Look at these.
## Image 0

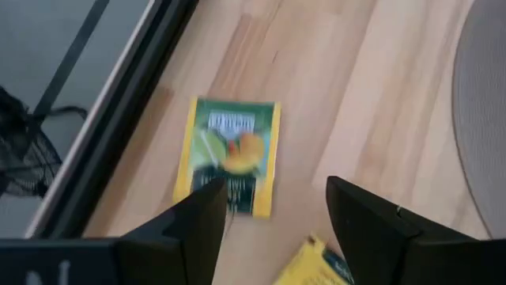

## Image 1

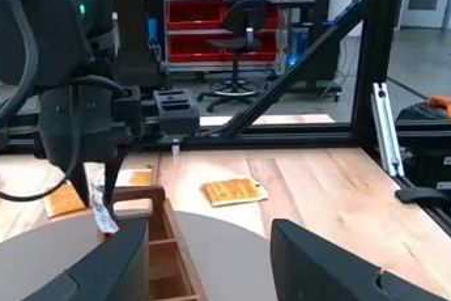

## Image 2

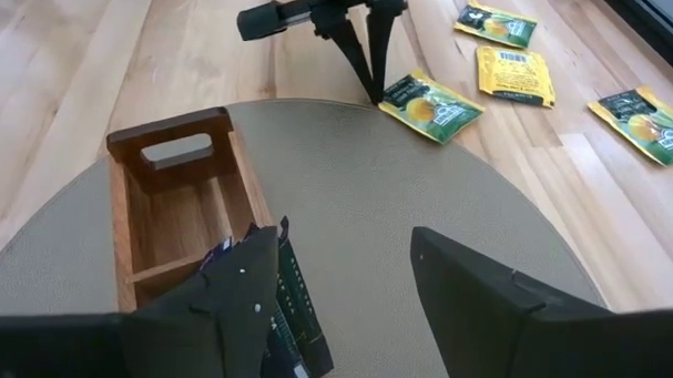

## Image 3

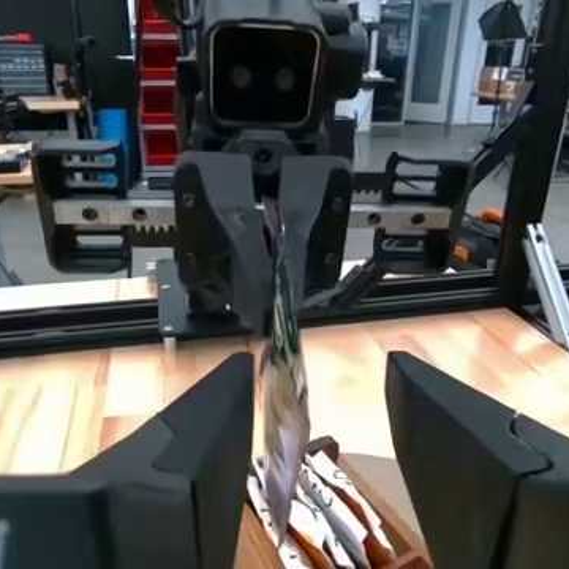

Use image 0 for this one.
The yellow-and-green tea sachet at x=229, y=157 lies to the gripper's left.
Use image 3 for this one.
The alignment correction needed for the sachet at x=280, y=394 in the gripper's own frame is 9 mm to the left and 14 mm down.
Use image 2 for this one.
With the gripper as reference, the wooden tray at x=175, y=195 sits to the left.
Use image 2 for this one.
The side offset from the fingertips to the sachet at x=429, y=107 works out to 85 mm to the right.
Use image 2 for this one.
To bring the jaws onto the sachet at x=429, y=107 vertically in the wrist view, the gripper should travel 8 mm up.
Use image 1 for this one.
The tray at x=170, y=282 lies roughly 292 mm from the fingertips.
